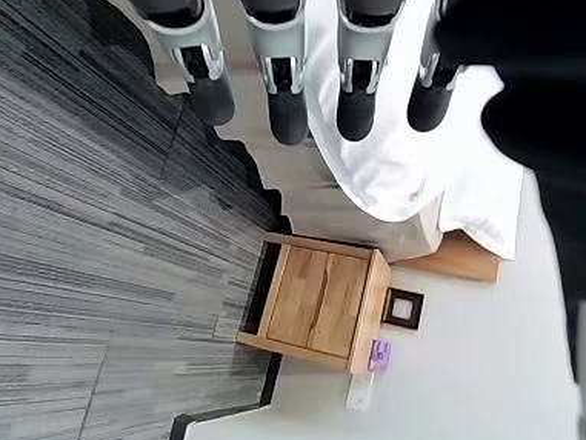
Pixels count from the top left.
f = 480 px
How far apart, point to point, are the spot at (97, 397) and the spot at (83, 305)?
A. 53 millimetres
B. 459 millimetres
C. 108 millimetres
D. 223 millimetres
D. 223 millimetres

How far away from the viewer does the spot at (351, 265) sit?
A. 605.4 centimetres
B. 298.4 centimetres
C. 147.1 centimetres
C. 147.1 centimetres

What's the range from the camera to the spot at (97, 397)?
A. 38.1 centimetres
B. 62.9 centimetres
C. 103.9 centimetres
C. 103.9 centimetres

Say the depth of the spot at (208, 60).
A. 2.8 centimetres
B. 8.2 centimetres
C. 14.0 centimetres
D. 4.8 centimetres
C. 14.0 centimetres

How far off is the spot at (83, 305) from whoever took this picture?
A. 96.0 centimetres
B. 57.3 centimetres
A. 96.0 centimetres

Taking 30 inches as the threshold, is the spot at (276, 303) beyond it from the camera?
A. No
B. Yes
B. Yes

